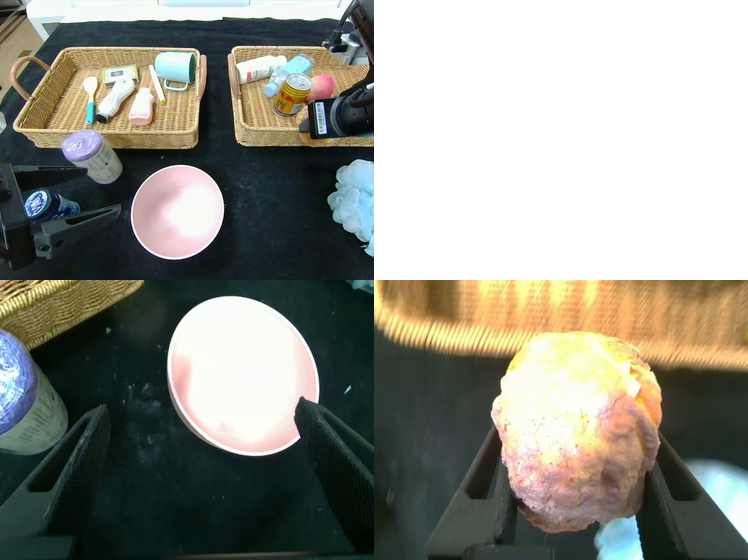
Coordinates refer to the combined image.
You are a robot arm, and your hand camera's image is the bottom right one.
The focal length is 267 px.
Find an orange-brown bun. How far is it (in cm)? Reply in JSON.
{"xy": [574, 430], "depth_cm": 7.3}
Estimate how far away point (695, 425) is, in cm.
24.8
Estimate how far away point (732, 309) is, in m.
0.223
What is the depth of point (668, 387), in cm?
24.0
